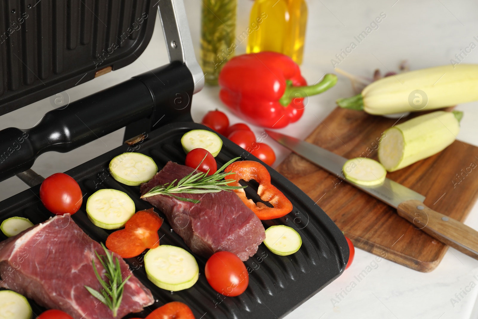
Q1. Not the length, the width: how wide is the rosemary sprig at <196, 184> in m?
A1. Approximately 0.026 metres

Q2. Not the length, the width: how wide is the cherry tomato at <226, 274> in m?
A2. Approximately 0.029 metres

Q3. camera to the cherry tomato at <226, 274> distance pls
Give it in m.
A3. Approximately 0.529 metres

